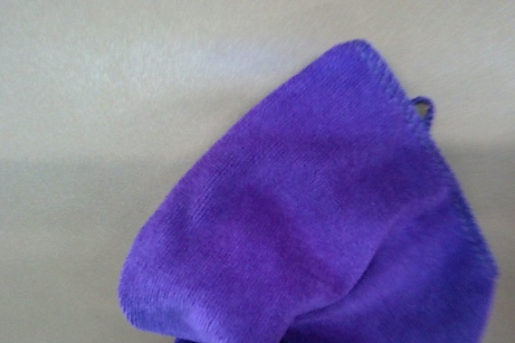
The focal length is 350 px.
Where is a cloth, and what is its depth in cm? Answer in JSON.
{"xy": [320, 244], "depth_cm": 14.3}
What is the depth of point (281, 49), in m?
0.137
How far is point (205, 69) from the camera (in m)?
0.140
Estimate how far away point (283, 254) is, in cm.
14.1
